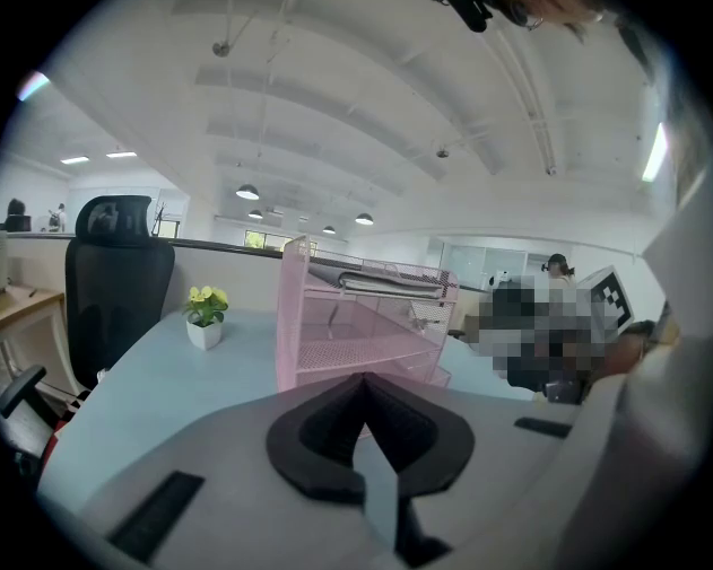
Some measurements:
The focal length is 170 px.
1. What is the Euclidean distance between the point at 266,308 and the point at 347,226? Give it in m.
5.397m
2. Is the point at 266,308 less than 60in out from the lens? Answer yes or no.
yes
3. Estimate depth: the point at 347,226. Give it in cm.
565.0cm
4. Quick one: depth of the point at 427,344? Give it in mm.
254mm
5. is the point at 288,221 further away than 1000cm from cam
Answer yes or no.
no
